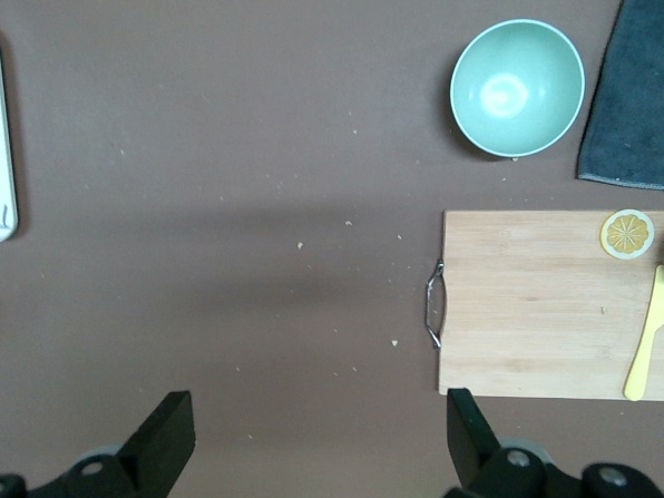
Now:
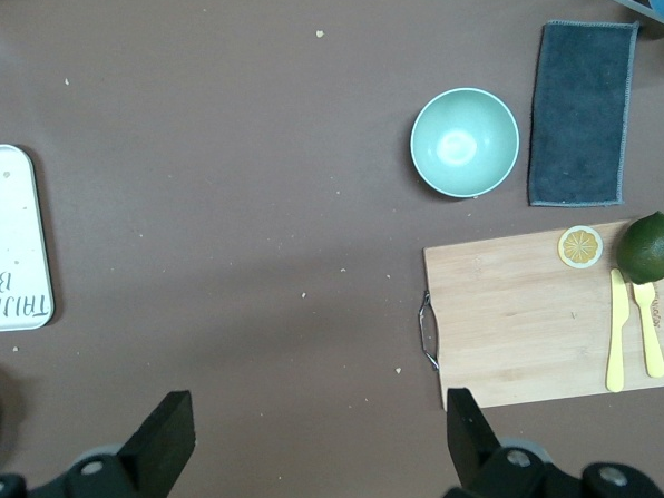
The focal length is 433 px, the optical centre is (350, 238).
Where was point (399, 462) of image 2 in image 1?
[380, 439]
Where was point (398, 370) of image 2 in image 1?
[394, 342]
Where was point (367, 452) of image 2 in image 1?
[347, 424]
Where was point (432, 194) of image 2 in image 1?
[465, 148]
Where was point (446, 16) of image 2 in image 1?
out of view
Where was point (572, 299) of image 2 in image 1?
[605, 292]
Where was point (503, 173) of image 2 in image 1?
[554, 134]
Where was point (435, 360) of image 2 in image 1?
[437, 338]
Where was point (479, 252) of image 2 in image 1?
[509, 224]
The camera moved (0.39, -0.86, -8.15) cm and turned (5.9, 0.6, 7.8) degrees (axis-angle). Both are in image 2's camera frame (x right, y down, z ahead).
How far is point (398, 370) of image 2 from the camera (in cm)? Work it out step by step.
Same point in image 1: (394, 342)
Lens distortion: small
Without the rotation = (394, 342) rotated by (-5.9, -0.6, -7.8) degrees = (408, 383)
Parallax in y = 383 - 370 = 13 px
Pixels from centre = 383 - 238 = 145 px
Depth = (focal length * move down - pixels from centre * move ahead) / parallax = (433 * (-0.86) - 145 * (-8.15)) / 13 = (-372.38 - (-1181.75)) / 13 = 809.37 / 13 = 62.3 cm
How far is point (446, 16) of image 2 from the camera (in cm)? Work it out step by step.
Same point in image 1: out of view, so can't triangulate
Estimated depth ~ 56.4 cm
